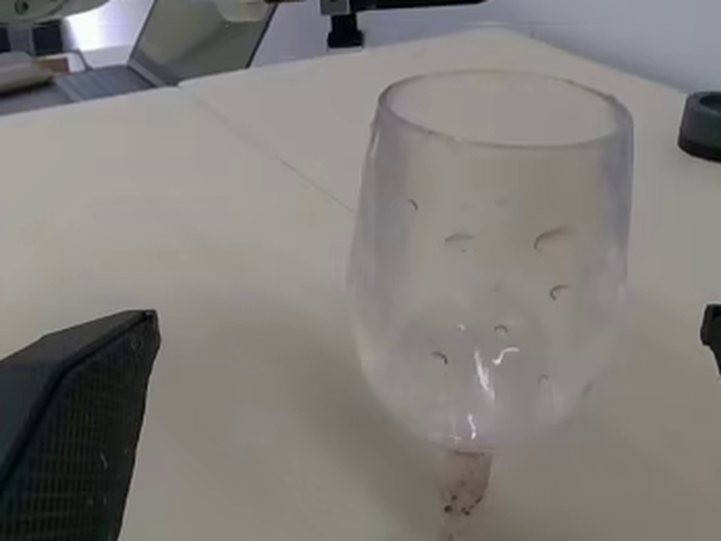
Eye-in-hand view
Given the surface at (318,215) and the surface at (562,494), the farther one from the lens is the surface at (318,215).
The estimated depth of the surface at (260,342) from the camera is 0.41 metres.
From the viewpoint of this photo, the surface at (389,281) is 0.20 metres away.
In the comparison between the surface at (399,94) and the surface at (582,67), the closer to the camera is the surface at (399,94).
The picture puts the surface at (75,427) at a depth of 0.08 metres.
